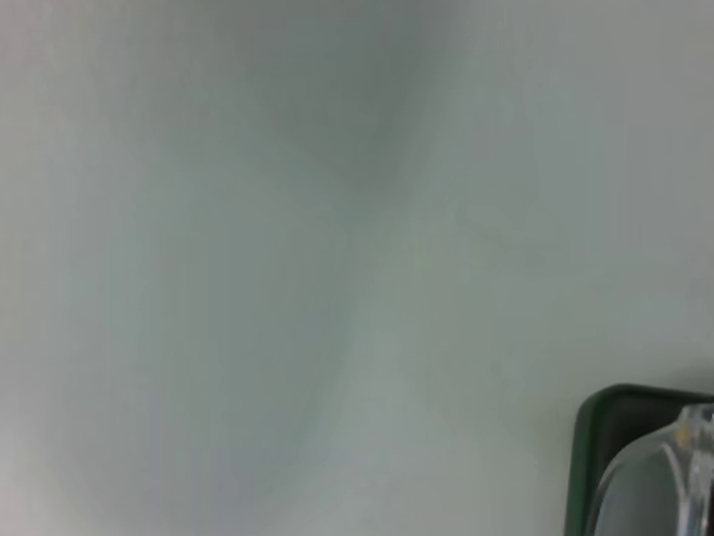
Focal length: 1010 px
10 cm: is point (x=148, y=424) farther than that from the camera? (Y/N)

Y

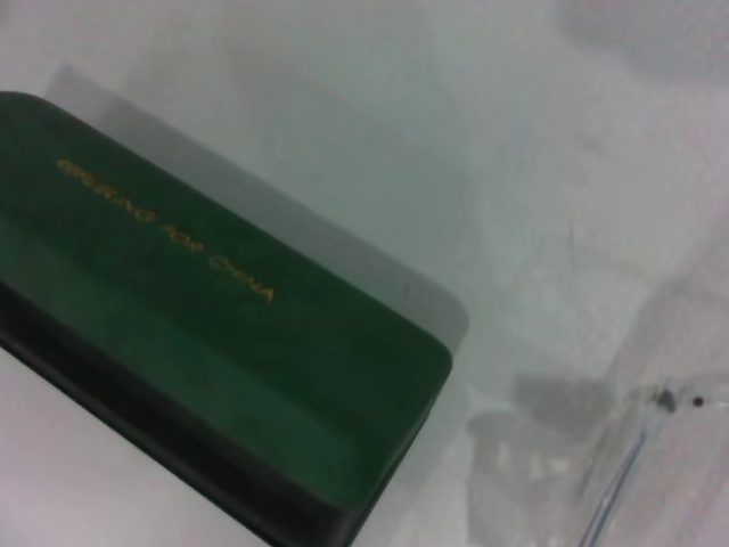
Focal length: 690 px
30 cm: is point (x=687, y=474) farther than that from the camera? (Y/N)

N

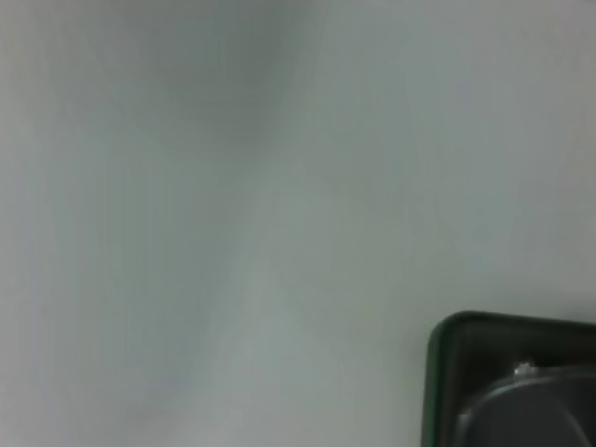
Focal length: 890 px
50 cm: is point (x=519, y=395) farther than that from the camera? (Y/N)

N

